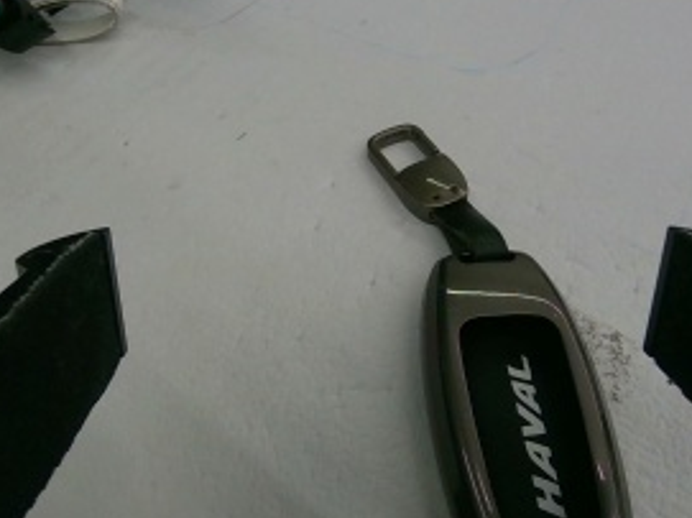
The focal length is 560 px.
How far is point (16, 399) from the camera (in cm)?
6.6
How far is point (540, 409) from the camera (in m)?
0.131
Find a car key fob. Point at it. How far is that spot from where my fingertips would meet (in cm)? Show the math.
Where the fingertips would meet: pixel (367, 258), depth ~ 11.2 cm
Car key fob: pixel (529, 463), depth ~ 12.4 cm
Forward = object depth - fingertip depth = 12.4 - 11.2 = 1.2 cm
Right of the fingertips ~ 3.7 cm
Down from the fingertips ~ 4.7 cm
Distance = sqrt(forward**2 + right**2 + down**2) = sqrt(1.2**2 + 3.7**2 + 4.7**2) = 6.1 cm
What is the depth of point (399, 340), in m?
0.157
